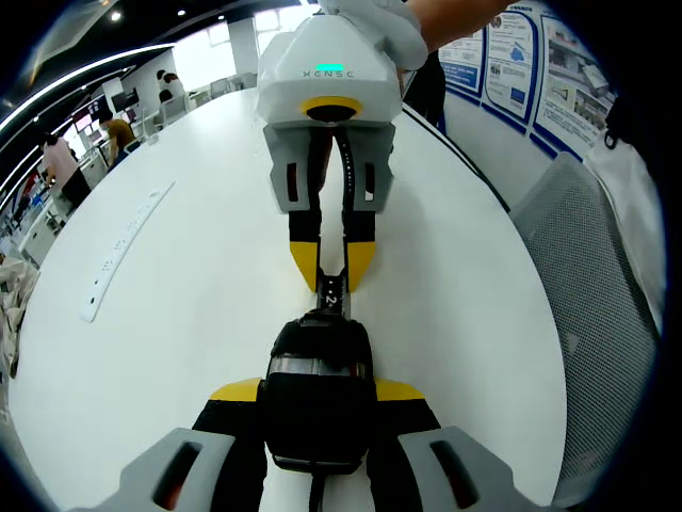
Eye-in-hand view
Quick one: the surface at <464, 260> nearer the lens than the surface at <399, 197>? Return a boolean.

True

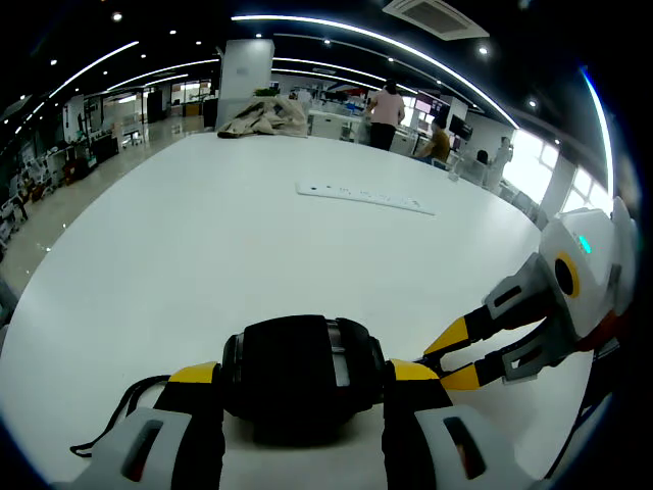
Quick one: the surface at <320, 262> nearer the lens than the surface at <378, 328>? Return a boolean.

False

